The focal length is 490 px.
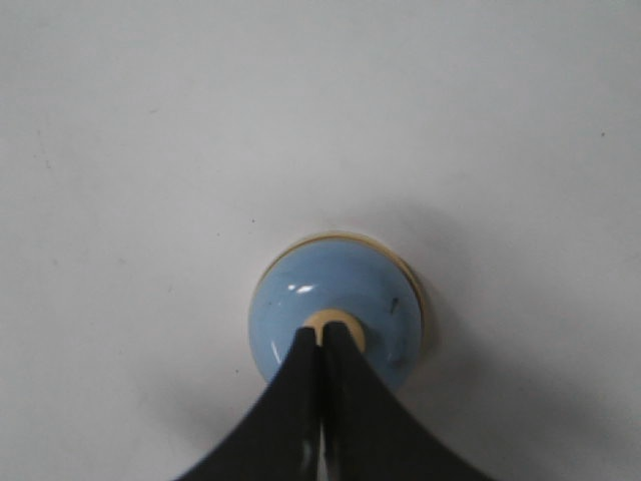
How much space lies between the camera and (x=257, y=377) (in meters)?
0.192

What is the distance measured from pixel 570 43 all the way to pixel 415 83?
2.31 inches

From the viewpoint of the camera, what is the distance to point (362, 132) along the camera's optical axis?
0.625ft

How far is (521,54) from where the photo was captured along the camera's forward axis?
187 millimetres

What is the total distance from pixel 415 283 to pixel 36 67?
0.170 metres

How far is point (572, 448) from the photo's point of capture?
186 millimetres

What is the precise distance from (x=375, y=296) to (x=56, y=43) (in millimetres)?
159

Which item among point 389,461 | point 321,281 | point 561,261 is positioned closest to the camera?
point 389,461

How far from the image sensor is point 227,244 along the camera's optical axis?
0.193 meters

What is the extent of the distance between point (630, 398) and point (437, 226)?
0.313 ft

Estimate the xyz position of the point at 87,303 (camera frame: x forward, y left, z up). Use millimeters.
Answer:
(195, 90, -29)

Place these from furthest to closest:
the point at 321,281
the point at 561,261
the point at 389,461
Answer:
the point at 561,261 > the point at 321,281 > the point at 389,461

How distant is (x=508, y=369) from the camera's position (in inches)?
7.38

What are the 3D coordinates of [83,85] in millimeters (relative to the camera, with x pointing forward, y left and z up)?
(196, 92, 56)

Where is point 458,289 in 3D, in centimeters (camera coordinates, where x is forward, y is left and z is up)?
(18.8, -5.4, -2.3)

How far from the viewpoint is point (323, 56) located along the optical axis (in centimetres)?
19.2

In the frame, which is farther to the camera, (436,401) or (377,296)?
(436,401)

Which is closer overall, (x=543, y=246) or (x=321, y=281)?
(x=321, y=281)

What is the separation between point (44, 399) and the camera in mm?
195

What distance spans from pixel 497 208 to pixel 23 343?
0.627 feet

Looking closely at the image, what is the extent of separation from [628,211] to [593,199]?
13 mm

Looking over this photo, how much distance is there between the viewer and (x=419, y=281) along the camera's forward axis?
18.9 cm

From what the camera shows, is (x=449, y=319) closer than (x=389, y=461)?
No
